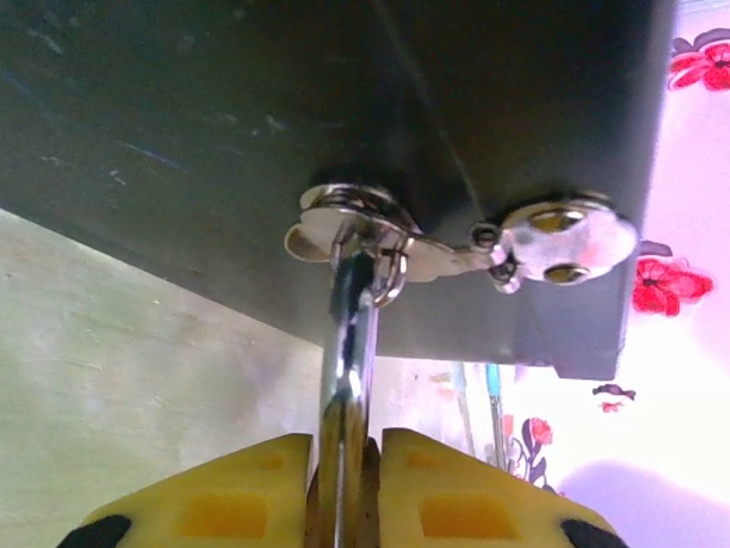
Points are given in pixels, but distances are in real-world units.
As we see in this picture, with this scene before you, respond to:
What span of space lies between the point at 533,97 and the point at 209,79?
0.095 ft

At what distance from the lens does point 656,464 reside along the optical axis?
586mm

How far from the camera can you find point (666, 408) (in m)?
0.595

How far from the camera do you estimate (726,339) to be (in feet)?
1.941

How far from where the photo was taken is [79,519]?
93 mm

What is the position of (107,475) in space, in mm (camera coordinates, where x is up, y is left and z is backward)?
(-37, 47, -99)

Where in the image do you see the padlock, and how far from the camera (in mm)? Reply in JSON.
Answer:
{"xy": [346, 367], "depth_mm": 64}

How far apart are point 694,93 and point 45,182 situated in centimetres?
76.0

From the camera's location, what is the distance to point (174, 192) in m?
0.071

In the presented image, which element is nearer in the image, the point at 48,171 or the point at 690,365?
the point at 48,171

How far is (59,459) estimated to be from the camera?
0.294 feet

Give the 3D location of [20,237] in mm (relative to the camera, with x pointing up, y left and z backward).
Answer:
(6, 54, -82)

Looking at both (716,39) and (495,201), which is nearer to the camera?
(495,201)

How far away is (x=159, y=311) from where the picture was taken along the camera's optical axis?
0.363 ft

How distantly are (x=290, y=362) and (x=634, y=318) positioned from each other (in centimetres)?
56.6

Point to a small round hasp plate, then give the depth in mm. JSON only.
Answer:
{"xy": [559, 238], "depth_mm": 68}

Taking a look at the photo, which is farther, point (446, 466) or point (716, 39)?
point (716, 39)

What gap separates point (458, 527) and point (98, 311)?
7.0cm

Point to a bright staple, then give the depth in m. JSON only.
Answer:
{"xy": [343, 199], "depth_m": 0.065}

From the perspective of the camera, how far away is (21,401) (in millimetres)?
83
